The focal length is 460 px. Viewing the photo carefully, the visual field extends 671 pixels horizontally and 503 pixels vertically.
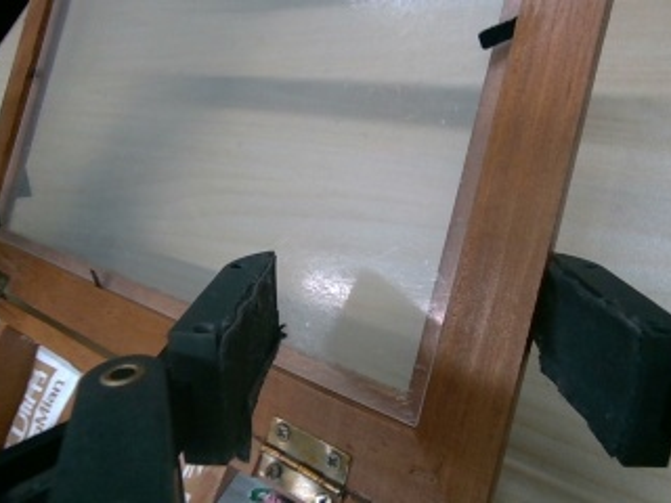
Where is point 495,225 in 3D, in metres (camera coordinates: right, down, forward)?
(0.031, -0.005, 0.086)

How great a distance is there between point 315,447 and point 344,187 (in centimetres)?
12.2

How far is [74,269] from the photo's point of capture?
19.5cm

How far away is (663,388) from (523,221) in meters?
0.04

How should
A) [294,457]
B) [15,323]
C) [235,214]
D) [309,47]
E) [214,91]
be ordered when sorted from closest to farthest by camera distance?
[294,457] < [15,323] < [235,214] < [309,47] < [214,91]

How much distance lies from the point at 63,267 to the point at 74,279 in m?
0.01

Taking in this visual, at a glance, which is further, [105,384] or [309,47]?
[309,47]

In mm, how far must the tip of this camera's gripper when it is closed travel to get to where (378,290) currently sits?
68

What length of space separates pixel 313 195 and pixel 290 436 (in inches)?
4.75

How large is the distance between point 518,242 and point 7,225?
25.1cm

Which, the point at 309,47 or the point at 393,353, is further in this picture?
the point at 309,47

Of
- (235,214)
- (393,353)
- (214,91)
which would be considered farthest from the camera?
(214,91)

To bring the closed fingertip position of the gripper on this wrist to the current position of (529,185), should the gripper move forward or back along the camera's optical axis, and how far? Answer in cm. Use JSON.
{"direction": "back", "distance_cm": 2.8}

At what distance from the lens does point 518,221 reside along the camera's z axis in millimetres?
83

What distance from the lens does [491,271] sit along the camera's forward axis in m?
0.09

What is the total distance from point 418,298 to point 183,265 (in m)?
0.12

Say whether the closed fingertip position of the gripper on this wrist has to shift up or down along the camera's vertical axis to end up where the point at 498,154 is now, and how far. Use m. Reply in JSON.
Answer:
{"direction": "up", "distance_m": 0.028}

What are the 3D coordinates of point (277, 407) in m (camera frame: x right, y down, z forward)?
(-0.015, 0.042, 0.123)

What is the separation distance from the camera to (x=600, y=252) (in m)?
0.15

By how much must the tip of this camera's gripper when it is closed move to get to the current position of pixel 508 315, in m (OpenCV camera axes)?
(0.015, 0.003, -0.030)

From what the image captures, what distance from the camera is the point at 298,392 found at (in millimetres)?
123

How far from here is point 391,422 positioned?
10.9 centimetres

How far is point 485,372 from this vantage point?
3.21 inches

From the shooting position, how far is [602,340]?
0.07 metres

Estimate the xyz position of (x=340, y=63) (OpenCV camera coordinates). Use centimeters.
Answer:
(0.3, -9.9, 23.9)

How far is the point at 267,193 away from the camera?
0.742 ft

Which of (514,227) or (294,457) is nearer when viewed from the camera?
(514,227)
